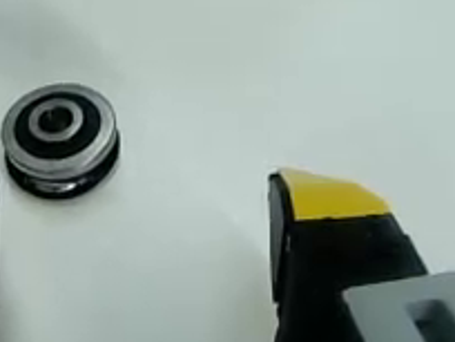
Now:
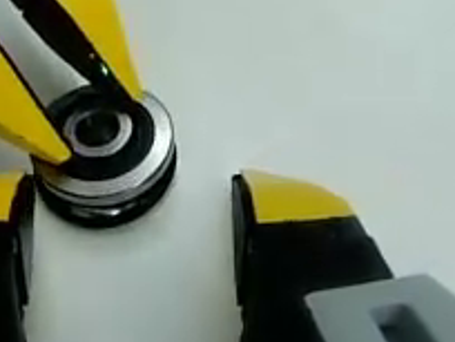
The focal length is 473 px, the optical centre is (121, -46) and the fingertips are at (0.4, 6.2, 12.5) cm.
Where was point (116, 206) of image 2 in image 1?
[71, 181]
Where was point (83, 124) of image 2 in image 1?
[45, 115]
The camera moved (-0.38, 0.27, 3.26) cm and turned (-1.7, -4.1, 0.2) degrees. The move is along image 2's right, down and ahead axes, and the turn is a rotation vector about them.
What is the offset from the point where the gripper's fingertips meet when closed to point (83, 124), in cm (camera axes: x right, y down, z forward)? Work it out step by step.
Match in image 1: (45, 115)
Lens distortion: too large to triangulate
Depth ≈ 13.1 cm
Right of the camera ≈ -1.1 cm
Down from the camera ≈ 4.9 cm
Offset = (right, down, depth) − fingertips = (-1.1, 4.9, 13.1) − (0.4, 6.2, 12.5) = (-1.5, -1.3, 0.6) cm
Between the fingers? maybe
